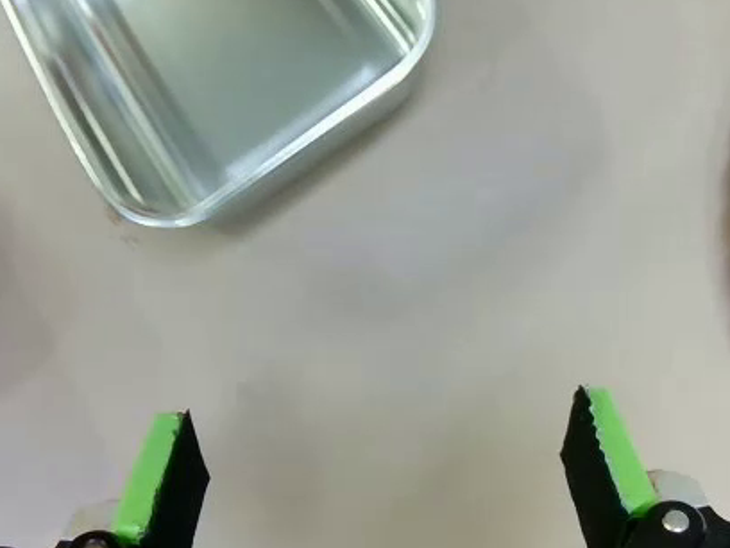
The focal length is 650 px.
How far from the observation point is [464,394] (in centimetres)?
23.8

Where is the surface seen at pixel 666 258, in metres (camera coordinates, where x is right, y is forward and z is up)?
(0.115, 0.230, 0.005)

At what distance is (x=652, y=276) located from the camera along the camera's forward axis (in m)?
0.230

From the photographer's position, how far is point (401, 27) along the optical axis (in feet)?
0.798

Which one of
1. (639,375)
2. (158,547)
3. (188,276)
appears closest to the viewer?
(158,547)

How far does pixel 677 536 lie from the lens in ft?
0.288

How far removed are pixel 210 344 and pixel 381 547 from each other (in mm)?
105

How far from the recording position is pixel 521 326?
236mm

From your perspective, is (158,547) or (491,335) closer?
(158,547)

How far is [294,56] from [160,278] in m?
0.105

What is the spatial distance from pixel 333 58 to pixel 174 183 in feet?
0.264

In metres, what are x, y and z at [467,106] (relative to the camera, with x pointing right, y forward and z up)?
(0.040, 0.241, 0.064)

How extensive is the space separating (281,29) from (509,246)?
125mm

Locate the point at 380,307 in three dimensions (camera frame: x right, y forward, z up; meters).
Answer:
(0.006, 0.243, -0.012)

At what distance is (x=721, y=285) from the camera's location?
22.6cm

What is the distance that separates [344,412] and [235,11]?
0.169 meters

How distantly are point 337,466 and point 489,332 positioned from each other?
0.077 metres

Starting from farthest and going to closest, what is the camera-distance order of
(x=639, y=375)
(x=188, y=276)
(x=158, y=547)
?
(x=188, y=276)
(x=639, y=375)
(x=158, y=547)

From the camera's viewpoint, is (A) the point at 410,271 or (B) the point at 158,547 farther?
(A) the point at 410,271

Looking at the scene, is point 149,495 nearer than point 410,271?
Yes

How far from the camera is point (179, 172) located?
0.823ft

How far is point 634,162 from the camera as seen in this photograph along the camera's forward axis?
0.761 feet

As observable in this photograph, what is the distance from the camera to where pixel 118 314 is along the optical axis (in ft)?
0.841
